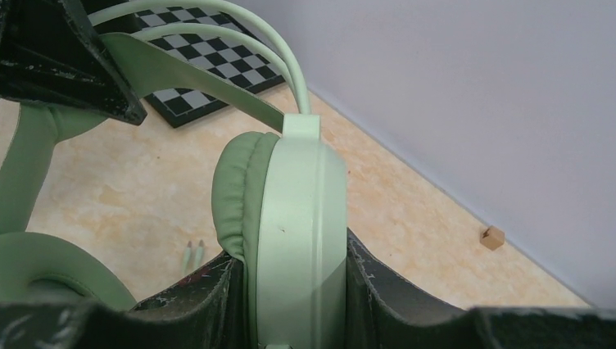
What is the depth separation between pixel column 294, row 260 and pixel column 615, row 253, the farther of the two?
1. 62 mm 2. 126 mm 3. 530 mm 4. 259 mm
3
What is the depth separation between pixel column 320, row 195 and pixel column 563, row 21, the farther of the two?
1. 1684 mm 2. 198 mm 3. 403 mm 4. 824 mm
3
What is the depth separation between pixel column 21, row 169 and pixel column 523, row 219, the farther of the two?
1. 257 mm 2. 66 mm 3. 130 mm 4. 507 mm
4
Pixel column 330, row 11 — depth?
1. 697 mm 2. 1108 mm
1
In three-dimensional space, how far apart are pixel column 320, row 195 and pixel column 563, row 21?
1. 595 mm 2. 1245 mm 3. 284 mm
1
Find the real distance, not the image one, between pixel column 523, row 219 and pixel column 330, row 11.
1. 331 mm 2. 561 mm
2
